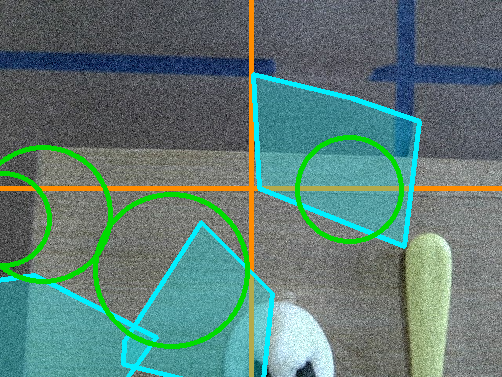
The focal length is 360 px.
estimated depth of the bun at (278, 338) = 151mm
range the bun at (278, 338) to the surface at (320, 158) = 86mm
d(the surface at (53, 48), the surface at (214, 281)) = 153mm
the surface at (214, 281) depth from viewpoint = 177mm
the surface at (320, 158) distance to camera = 181mm
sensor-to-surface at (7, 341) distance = 190mm
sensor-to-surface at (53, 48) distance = 198mm
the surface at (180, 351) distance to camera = 175mm
